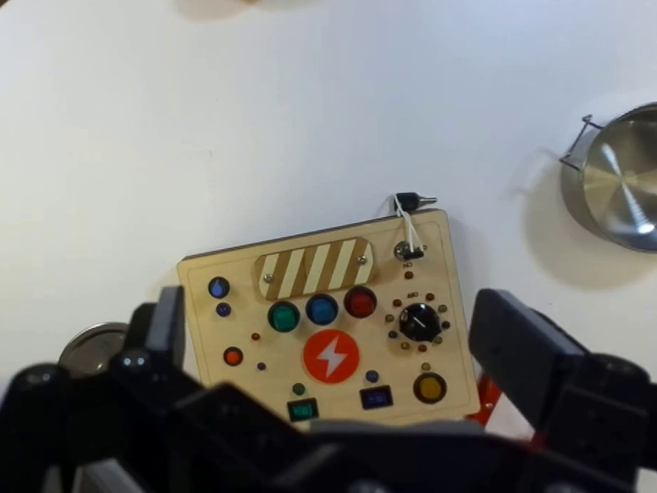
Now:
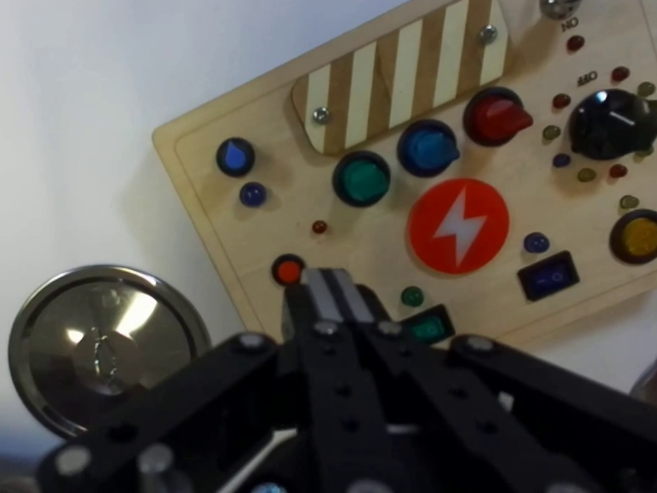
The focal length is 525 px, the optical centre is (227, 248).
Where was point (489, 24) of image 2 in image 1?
[363, 255]
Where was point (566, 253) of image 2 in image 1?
[388, 386]
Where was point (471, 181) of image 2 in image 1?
[342, 333]
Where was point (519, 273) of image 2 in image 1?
[360, 391]
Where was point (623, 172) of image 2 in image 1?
[425, 349]
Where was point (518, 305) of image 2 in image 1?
[357, 409]
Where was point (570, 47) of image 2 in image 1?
[406, 276]
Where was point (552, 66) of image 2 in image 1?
[395, 284]
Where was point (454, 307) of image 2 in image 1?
[321, 401]
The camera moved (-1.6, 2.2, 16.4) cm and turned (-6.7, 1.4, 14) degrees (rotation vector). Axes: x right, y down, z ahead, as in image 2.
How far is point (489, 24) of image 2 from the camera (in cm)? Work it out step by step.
Same point in image 1: (363, 255)
Lens distortion: small
With the camera's turn undone = (363, 255) rotated by (6.7, -1.4, -14) degrees = (341, 162)
Parallax in x = 341 - 489 = -148 px
Pixels from centre = 341 - 227 = 114 px
Depth = (focal length * move right - pixels from centre * move ahead) / parallax = (525 * (-1.6) - 114 * 16.4) / (-148) = (-840 - 1869.6) / (-148) = -2709.6 / (-148) = 18.3 cm
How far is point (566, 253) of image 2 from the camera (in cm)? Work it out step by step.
Same point in image 1: (388, 386)
Lens distortion: small
With the camera's turn undone = (388, 386) rotated by (6.7, -1.4, -14) degrees = (392, 282)
Parallax in x = 392 - 566 = -174 px
Pixels from centre = 392 - 227 = 165 px
Depth = (focal length * move right - pixels from centre * move ahead) / parallax = (525 * (-1.6) - 165 * 16.4) / (-174) = (-840 - 2706) / (-174) = -3546 / (-174) = 20.4 cm
